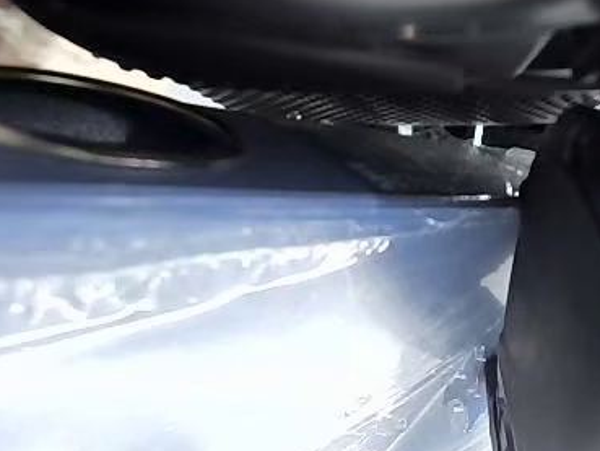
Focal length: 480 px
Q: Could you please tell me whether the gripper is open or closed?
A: I can't tell from this photo whether the gripper is open or closed.
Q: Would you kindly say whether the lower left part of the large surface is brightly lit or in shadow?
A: Brightly lit
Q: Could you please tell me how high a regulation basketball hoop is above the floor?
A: 10 feet (about 3.05 metres)
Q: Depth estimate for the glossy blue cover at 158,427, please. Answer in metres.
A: 0.074
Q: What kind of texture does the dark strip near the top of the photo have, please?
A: A fine, ridged, mesh-like texture
